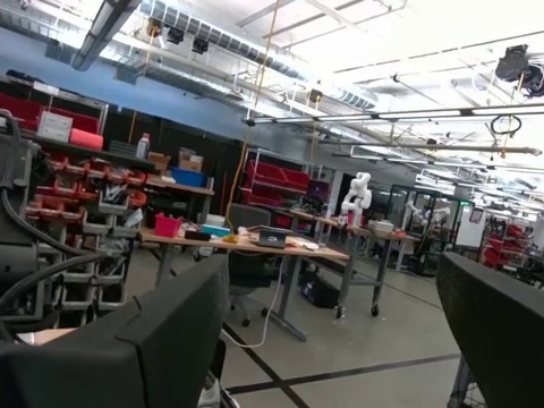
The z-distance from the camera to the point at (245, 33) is 410 centimeters.
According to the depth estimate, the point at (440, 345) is 354 centimeters from the camera.
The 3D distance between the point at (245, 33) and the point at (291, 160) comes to 184 centimeters.
